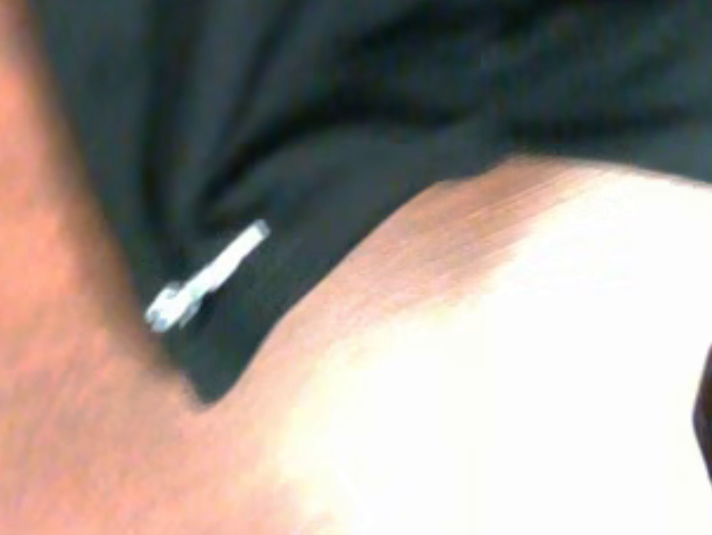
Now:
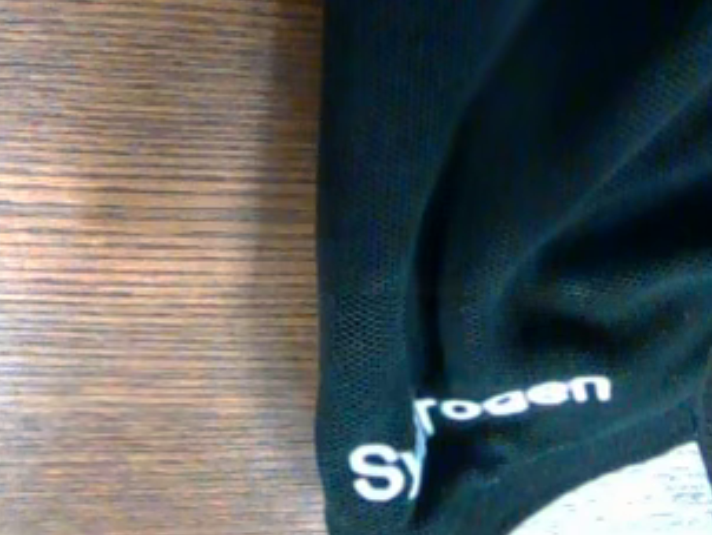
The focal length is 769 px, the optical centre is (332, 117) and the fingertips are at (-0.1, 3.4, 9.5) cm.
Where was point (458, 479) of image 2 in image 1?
[213, 312]
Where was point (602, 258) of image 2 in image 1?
[228, 184]
